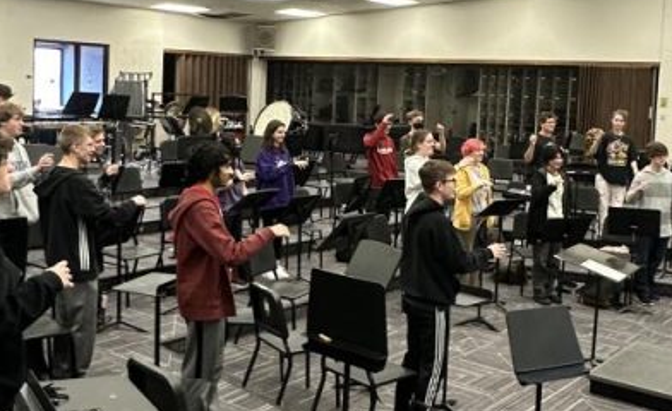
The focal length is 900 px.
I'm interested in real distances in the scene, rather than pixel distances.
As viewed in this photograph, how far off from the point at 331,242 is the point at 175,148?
116 inches

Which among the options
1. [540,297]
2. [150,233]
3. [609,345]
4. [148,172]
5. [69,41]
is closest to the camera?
[609,345]

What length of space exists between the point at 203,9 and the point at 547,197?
11.8 meters

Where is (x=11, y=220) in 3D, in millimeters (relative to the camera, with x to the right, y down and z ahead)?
(-1758, 85, 4874)

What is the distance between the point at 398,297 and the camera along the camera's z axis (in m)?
8.85

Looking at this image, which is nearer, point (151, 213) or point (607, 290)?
point (607, 290)

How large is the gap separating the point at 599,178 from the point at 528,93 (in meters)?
6.83

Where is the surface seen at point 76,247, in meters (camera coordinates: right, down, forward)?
(-1.51, 0.25, 5.20)

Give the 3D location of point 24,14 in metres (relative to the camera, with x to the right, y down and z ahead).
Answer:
(-5.63, -3.42, 16.66)

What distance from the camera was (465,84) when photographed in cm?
1701

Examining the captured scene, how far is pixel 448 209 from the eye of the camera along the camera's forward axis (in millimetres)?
4814

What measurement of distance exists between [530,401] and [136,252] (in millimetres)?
4371

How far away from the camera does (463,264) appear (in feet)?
14.9

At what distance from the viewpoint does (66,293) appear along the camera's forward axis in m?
5.32

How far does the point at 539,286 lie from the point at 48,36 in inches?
463

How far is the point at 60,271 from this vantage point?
2567 millimetres

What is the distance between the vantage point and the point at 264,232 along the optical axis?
4177 millimetres

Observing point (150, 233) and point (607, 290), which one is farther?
point (150, 233)

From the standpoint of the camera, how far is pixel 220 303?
414 centimetres

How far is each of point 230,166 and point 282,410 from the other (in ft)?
5.65

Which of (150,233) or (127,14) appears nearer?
(150,233)

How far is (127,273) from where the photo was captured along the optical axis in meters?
7.94

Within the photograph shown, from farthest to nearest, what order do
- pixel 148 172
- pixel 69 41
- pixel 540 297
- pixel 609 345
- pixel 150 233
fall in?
pixel 69 41, pixel 148 172, pixel 150 233, pixel 540 297, pixel 609 345
